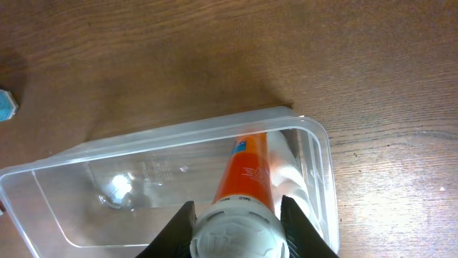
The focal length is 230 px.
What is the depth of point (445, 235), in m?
0.28
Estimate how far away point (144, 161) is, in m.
0.31
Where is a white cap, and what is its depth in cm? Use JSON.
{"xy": [237, 230], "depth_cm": 7.3}
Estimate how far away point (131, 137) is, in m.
0.30
